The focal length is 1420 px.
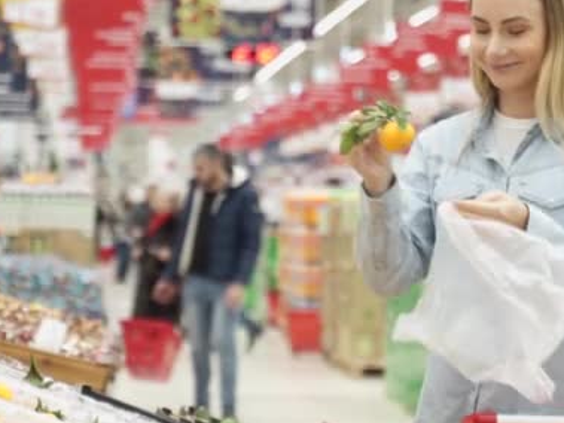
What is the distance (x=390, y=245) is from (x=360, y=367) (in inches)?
350

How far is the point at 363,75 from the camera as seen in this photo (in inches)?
889

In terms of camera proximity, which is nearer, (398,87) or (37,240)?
(37,240)

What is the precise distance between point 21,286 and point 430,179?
4282 mm

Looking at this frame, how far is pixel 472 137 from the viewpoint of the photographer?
261cm

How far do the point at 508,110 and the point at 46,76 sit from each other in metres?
19.9

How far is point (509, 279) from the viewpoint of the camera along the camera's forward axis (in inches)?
81.3

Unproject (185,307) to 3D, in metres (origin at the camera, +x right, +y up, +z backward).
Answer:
(-0.59, -0.58, -8.67)

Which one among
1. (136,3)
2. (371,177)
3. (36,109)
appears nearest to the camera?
(371,177)

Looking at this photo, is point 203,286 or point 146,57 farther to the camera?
point 146,57

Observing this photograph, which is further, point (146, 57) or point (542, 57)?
point (146, 57)

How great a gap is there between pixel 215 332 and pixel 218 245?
524mm

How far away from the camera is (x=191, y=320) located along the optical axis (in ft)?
28.1

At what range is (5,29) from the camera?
16.6 m

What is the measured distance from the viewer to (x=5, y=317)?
16.3 feet

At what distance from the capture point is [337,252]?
1177 centimetres

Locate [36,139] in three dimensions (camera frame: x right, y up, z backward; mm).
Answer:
(-4526, 1332, -26433)

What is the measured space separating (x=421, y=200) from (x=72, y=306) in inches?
167

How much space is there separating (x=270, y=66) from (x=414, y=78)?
34.3 ft

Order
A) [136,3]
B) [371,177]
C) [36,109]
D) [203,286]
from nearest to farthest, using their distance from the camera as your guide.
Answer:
[371,177]
[203,286]
[136,3]
[36,109]

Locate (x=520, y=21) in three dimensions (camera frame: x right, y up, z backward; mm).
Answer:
(409, 326, -2426)

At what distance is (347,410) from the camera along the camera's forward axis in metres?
9.53

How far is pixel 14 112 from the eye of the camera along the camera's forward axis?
26.2m
